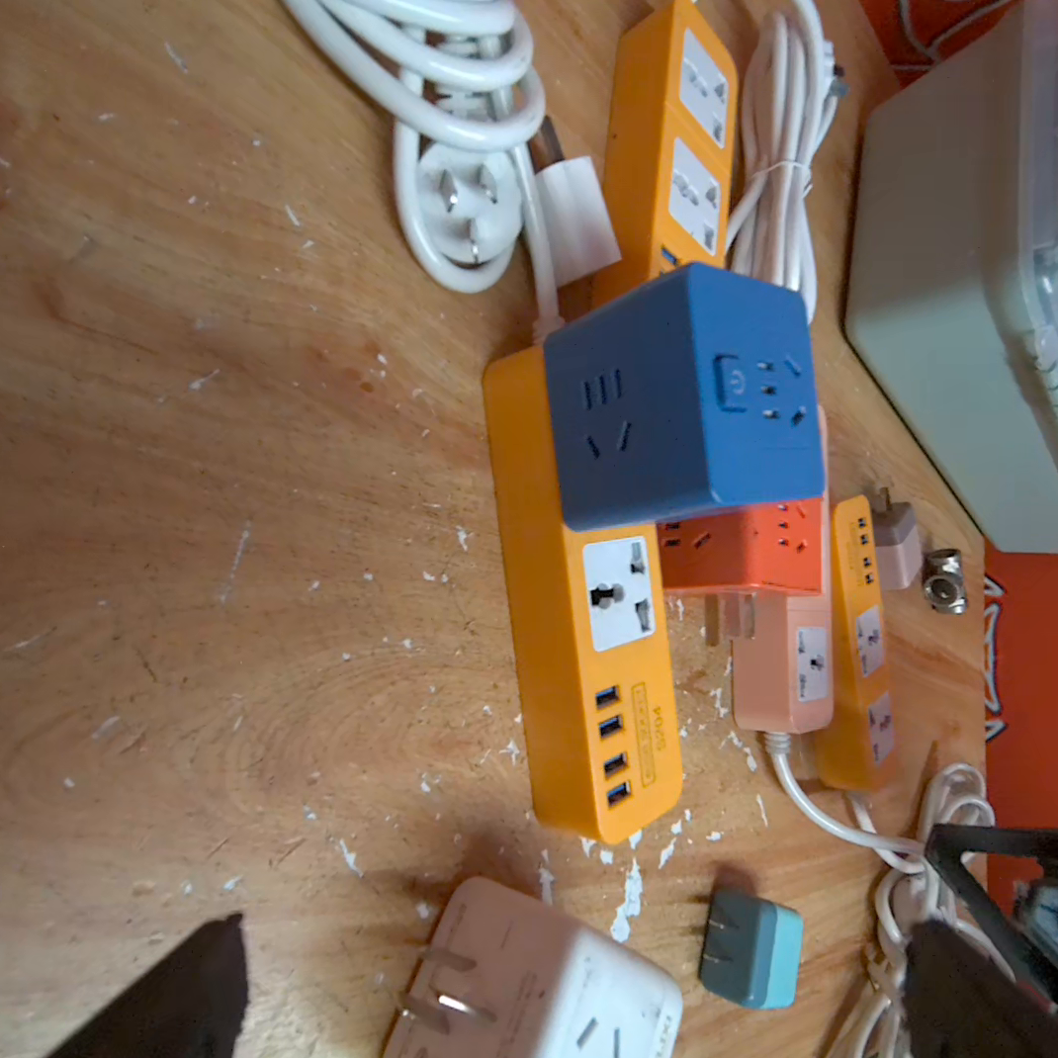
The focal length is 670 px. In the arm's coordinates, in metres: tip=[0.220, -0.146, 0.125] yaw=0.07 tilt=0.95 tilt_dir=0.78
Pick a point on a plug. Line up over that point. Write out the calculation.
Plug: at (539, 1023)
Going straight down, the gripper lands at: (255, 814)
Offset right in the image ≈ 0.050 m
Offset up in the image ≈ -0.048 m
Image right, in the arm's axes = (cos(yaw), sin(yaw)) = (cos(0.07), sin(0.07)) = (0.998, 0.070)
Image up, in the arm's axes = (-sin(yaw), cos(yaw)) = (-0.070, 0.998)
Move = offset right × image right + offset up × image up = 0.050 × (0.998, 0.070) + (-0.048) × (-0.070, 0.998) = (0.053, -0.044) m
Target = tip + move = (0.220, -0.146) + (0.053, -0.044) = (0.273, -0.190) m
Length of the move = √(0.053² + (-0.044)²) = 0.069 m
Lined up before moving (within 0.02 m)? 0.069 ≥ 0.02, so no
